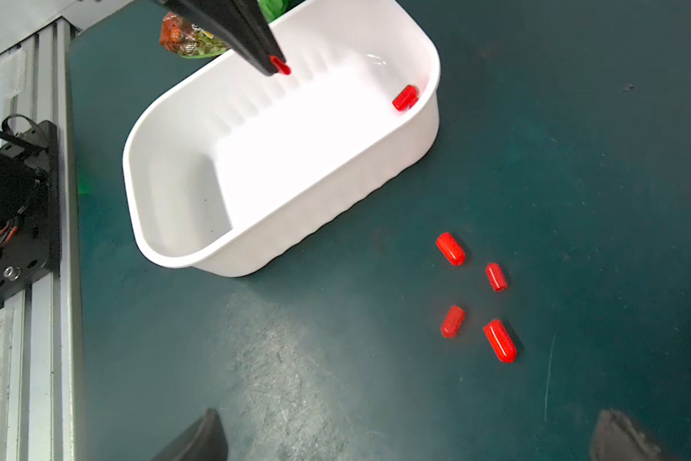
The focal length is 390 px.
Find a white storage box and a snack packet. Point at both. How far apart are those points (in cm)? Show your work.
White storage box: pixel (251, 153), depth ≈ 37.6 cm
Snack packet: pixel (185, 38), depth ≈ 41.2 cm
Difference in the image plane ≈ 14.7 cm
Depth difference = 41.2 - 37.6 = 3.6 cm
Total distance = sqrt(difference in the image plane^2 + depth difference^2) = sqrt(14.7^2 + 3.6^2) = 15.1 cm
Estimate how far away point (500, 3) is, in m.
0.389
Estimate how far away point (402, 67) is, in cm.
37.5
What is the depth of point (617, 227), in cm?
27.0
